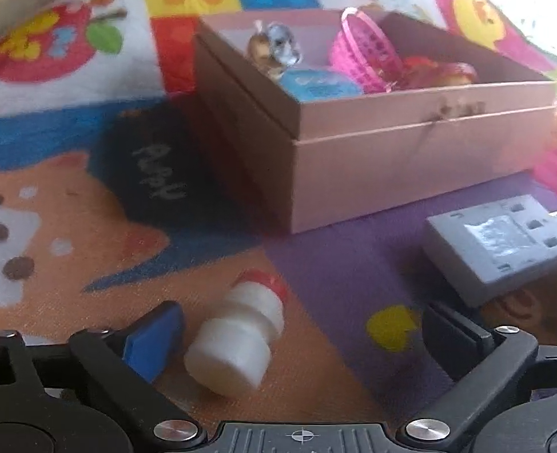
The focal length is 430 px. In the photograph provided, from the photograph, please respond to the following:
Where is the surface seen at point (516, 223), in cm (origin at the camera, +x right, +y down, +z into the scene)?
(11.1, 0.0, 17.7)

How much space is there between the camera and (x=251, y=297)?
0.131m

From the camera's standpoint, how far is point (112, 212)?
201 millimetres

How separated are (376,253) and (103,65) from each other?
26.3 cm

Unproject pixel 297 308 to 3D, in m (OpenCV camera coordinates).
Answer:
(0.007, 0.031, 0.161)

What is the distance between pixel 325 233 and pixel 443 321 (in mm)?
88

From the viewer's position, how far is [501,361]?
0.254 ft

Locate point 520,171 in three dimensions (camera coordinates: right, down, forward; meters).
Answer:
(0.156, -0.034, 0.243)

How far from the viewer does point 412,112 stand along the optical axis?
17.7 cm

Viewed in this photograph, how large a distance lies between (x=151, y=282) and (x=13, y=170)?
13.8cm

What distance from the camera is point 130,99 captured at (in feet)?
0.992

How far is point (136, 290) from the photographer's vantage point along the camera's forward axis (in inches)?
6.41

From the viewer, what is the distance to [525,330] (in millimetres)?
148

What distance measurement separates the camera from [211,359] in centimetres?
11.7

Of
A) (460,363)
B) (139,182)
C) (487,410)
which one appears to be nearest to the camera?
(487,410)

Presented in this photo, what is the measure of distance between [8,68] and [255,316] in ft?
1.026

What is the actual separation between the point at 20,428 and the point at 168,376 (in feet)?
0.242

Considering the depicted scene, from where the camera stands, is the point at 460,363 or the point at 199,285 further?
the point at 199,285

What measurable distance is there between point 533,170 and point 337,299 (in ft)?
0.598

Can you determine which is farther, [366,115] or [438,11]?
[438,11]

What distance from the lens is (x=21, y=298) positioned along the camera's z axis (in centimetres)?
15.1

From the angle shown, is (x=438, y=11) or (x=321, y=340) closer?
(x=321, y=340)

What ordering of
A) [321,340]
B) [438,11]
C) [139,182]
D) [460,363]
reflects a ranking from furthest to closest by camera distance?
[438,11] > [139,182] > [321,340] > [460,363]
